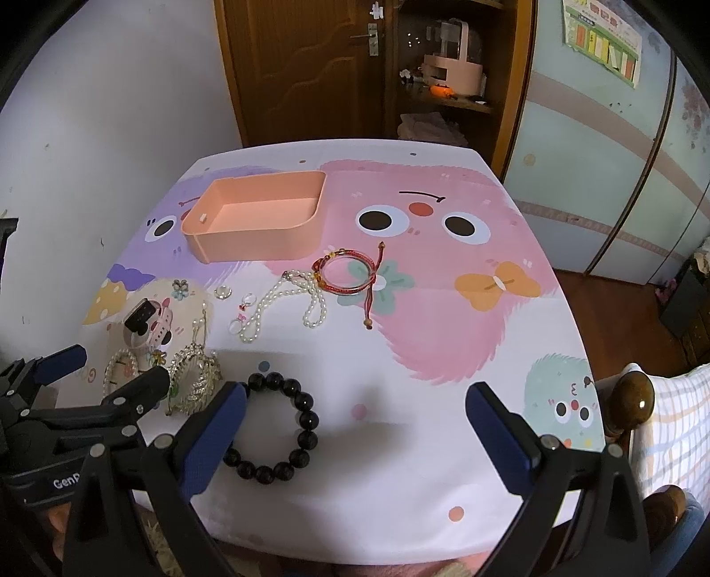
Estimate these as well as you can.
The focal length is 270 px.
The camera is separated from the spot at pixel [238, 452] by eighteen centimetres.
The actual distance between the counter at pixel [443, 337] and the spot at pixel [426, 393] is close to six centimetres.
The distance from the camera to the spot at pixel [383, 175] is forty-one centimetres.
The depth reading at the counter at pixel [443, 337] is twenty-four centimetres.
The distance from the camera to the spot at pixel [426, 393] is twenty-one centimetres.
